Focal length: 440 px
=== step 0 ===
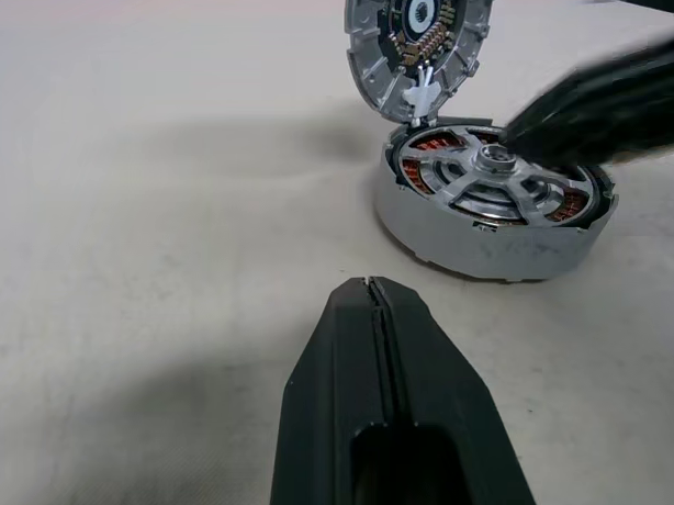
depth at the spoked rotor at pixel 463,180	170 mm
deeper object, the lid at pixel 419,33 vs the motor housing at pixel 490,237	the lid
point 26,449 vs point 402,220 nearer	point 26,449
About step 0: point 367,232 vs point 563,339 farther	point 367,232
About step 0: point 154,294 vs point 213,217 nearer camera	point 154,294
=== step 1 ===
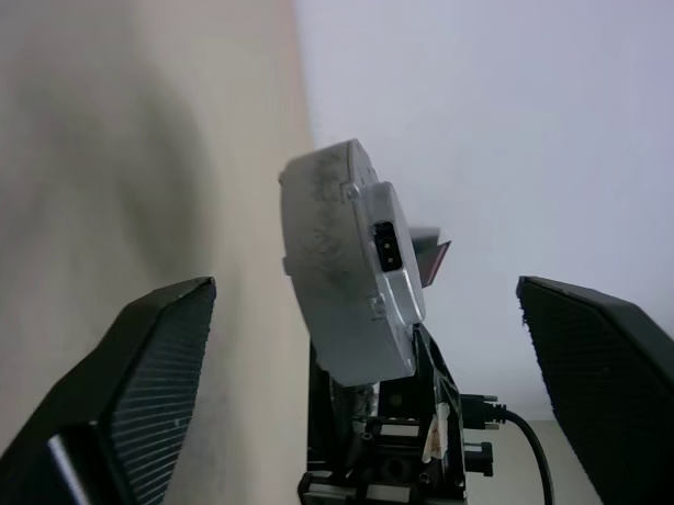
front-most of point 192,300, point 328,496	point 192,300
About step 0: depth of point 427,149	190 mm
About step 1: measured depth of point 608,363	70 mm
